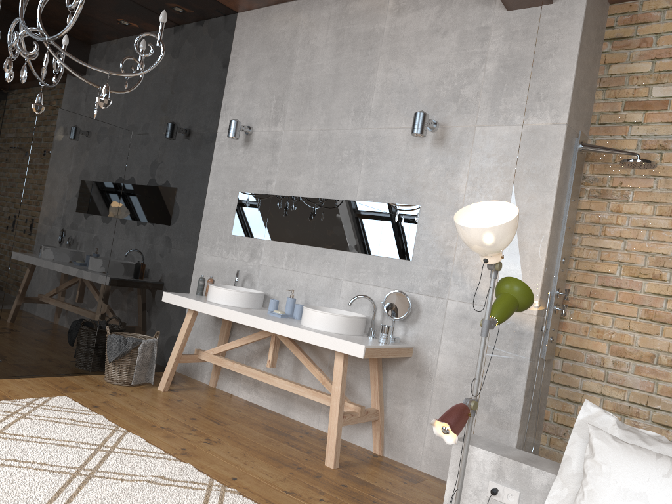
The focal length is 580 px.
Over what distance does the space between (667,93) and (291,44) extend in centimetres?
319

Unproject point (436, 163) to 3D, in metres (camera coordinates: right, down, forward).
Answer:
(0.67, -0.59, 3.90)

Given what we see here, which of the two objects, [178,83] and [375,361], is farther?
[178,83]

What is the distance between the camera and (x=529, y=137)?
2.86 metres

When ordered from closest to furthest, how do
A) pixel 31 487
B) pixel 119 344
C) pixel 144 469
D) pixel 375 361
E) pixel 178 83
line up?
pixel 31 487, pixel 144 469, pixel 375 361, pixel 119 344, pixel 178 83

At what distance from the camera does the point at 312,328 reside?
378cm

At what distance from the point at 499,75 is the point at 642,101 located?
4.13ft

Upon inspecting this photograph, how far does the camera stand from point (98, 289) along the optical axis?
465 centimetres

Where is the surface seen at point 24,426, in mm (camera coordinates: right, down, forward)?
(-1762, 986, 3293)

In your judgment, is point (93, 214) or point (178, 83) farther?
point (178, 83)

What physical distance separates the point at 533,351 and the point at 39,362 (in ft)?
11.7

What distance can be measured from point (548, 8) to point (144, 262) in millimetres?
3625

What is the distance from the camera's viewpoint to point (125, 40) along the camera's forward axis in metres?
4.59

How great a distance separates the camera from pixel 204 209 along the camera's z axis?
536cm

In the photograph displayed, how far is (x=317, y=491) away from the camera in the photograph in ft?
10.1

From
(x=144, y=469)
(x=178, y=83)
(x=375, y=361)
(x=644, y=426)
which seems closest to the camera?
(x=644, y=426)

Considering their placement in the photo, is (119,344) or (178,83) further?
(178,83)

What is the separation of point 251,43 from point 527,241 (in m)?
3.47

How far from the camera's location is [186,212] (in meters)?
5.23

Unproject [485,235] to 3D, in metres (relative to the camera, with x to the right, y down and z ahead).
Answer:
(0.59, -0.07, 2.29)

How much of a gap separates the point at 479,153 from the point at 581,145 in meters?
1.04

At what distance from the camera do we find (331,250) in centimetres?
437

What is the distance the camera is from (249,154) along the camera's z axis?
16.6 ft
